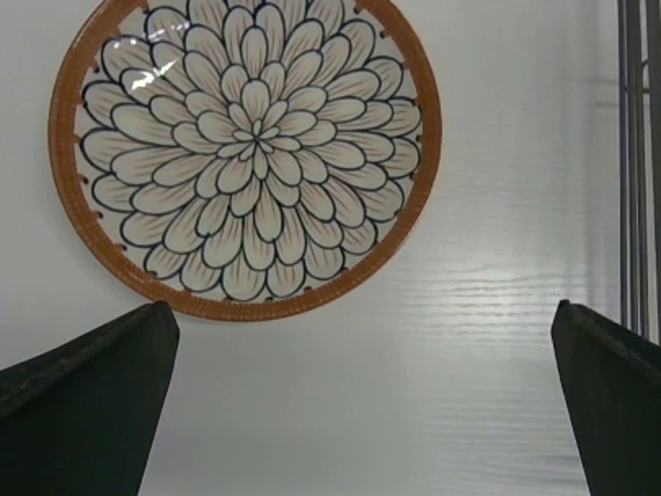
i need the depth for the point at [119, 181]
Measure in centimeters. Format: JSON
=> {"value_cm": 35.6}
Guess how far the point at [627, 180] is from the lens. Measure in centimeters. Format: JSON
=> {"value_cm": 35.4}
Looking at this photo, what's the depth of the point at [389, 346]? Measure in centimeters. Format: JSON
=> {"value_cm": 35.2}
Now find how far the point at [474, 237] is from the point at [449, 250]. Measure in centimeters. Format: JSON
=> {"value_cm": 1.6}
